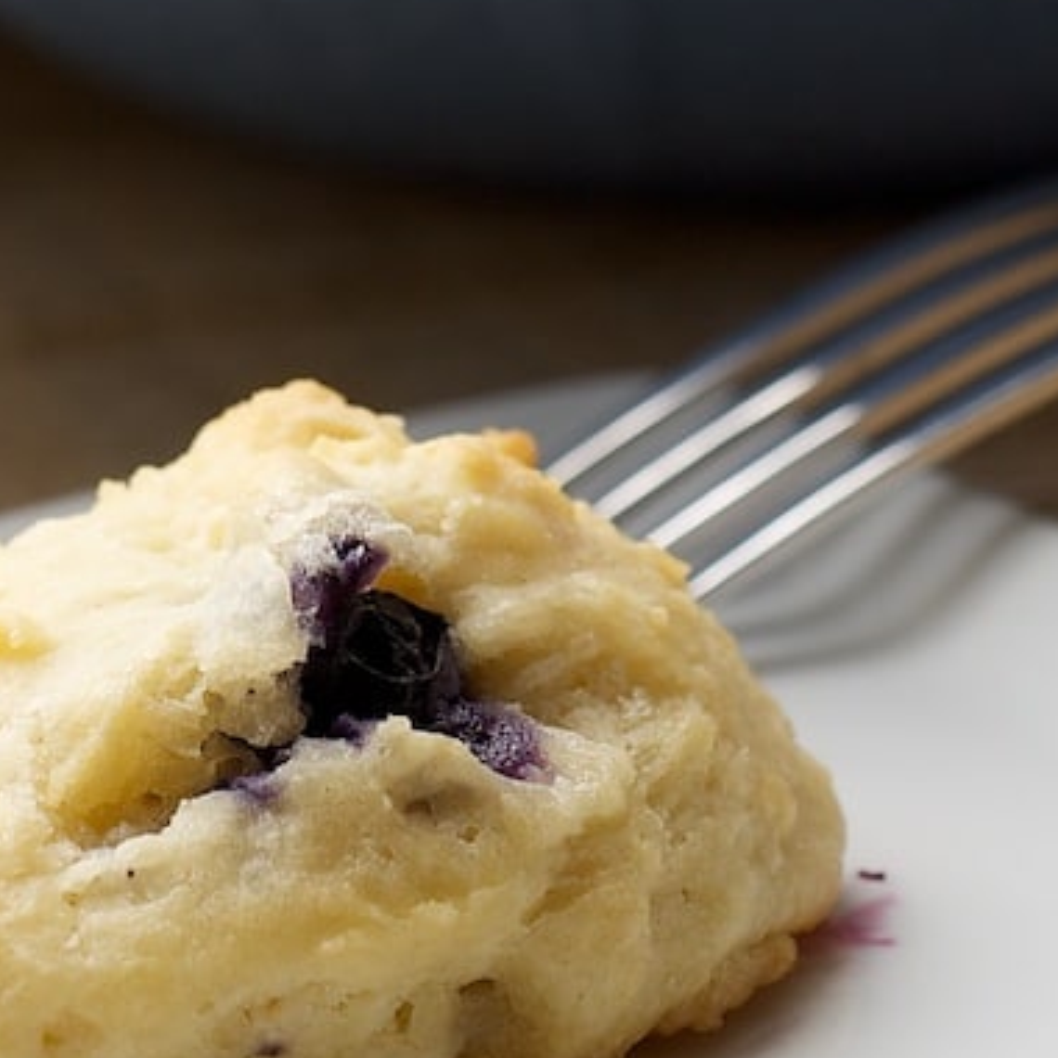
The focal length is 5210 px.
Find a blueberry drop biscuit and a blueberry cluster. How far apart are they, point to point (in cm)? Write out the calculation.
Blueberry drop biscuit: at (204, 817), depth: about 24.0 cm
Blueberry cluster: at (393, 666), depth: about 24.6 cm
Offset across the image: about 1.1 cm
Depth offset = 24.6 - 24.0 = 0.6 cm
Straight-line distance = sqrt(offset across the image^2 + depth offset^2) = sqrt(1.1^2 + 0.6^2) = 1.3 cm
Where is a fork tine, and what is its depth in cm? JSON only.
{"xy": [889, 316], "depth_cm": 31.6}
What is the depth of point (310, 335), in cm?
35.7
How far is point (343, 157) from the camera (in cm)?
37.8
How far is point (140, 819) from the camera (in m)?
0.242
